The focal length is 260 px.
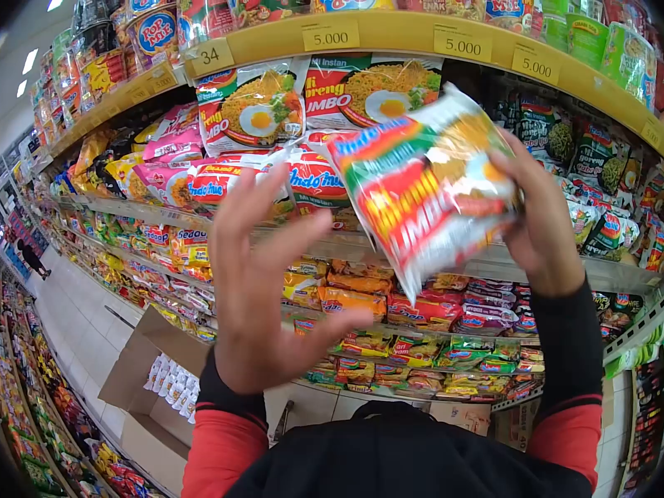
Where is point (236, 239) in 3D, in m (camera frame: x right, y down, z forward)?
(-0.047, -0.004, 0.120)

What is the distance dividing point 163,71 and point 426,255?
0.35 meters

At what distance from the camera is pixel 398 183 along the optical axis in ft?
0.52

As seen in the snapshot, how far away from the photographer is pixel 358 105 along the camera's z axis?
229mm

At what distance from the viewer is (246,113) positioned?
0.783 feet

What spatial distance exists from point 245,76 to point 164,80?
0.421ft

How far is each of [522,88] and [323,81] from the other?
0.32m

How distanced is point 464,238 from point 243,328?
13.9cm

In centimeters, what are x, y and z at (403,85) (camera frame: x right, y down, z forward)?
(6.9, -15.8, 20.3)

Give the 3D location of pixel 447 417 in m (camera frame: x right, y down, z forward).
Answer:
(0.524, 0.777, 0.888)

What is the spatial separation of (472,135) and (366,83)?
0.12 m

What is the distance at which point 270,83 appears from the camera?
216 millimetres

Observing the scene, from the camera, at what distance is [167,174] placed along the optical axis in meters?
0.31

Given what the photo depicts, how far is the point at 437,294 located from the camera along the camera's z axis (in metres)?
0.43

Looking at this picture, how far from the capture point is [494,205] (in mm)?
145

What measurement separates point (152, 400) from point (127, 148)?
981 mm

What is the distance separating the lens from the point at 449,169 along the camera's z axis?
14.8 cm

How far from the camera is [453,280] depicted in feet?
1.36
